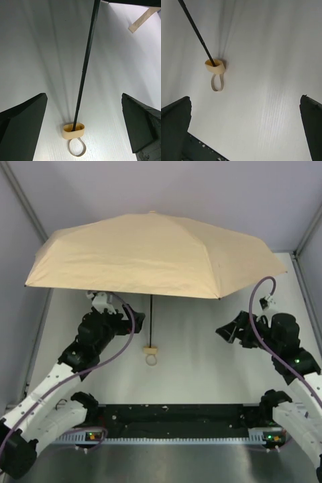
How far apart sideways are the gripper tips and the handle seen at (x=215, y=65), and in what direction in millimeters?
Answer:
left: 81
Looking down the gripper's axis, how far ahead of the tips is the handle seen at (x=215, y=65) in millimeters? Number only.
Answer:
223
